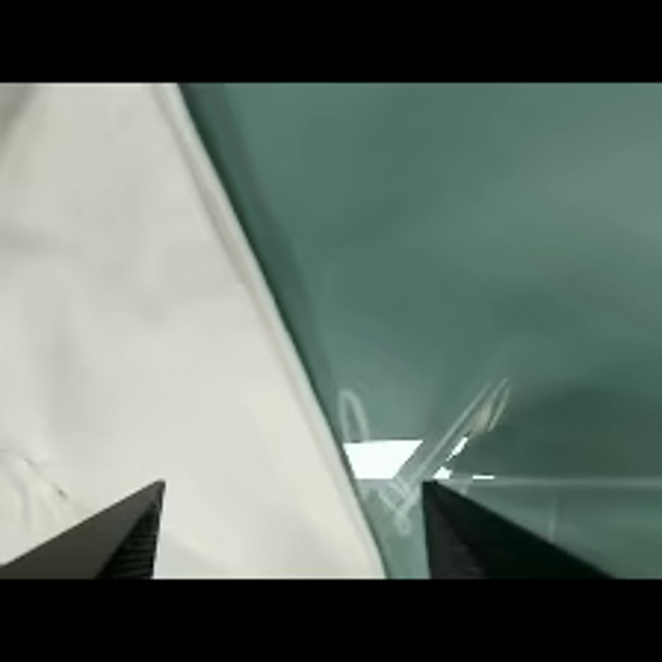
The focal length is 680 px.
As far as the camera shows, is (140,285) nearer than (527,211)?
No

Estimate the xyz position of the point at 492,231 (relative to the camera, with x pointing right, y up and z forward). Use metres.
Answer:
(0.041, 0.027, 0.136)

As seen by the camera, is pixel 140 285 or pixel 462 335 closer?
pixel 462 335

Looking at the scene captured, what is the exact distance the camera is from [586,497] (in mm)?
158

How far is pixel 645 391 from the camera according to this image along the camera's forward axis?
0.443ft

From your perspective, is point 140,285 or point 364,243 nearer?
point 364,243

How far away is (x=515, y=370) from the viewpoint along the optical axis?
0.151 m

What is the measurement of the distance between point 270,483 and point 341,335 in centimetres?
7.8

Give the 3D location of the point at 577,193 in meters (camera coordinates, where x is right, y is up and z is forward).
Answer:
(0.052, 0.031, 0.122)

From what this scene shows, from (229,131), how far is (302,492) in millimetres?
119

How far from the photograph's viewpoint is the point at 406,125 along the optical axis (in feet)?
0.442

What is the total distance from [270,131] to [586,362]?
86mm

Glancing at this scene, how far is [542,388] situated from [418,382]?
0.031m

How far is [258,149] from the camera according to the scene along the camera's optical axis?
6.30 inches

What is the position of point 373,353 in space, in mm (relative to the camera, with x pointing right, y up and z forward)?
(22, 4, 174)

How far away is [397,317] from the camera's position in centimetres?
16.3

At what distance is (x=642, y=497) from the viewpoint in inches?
5.87

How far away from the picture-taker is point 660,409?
0.444 feet

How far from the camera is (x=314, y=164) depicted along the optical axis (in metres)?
0.153

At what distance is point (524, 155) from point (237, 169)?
71 mm

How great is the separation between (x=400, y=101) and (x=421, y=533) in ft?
0.409
